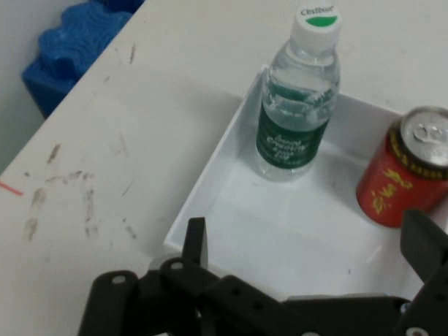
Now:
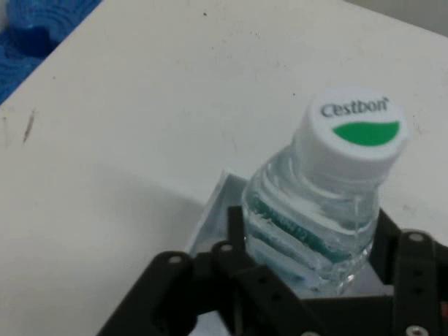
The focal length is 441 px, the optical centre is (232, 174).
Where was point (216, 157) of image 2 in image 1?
[257, 72]
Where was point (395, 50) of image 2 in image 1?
out of view
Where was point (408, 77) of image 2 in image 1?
[400, 14]
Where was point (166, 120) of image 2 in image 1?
[222, 48]
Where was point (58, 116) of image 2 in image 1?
[150, 47]
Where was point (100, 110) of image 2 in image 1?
[177, 43]
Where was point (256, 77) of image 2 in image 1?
[285, 17]
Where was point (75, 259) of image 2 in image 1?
[170, 132]
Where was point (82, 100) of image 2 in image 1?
[164, 36]
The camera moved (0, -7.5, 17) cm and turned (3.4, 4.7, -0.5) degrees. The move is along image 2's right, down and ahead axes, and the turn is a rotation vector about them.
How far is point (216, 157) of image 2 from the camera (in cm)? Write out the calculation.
Same point in image 1: (257, 72)
Lens distortion: small
With the camera's turn undone = (257, 72) rotated by (-3.4, -4.7, 0.5) degrees = (221, 99)
Parallax in y = 99 - 157 = -58 px
Pixels from centre = 99 - 174 = -75 px
Depth = (focal length * move down - pixels from centre * move ahead) / parallax = (441 * (-7.5) - (-75) * 17) / (-58) = (-3307.5 - (-1275)) / (-58) = -2032.5 / (-58) = 35.0 cm
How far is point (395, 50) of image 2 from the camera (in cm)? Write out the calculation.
Same point in image 1: out of view, so can't triangulate
Depth ≈ 44.4 cm
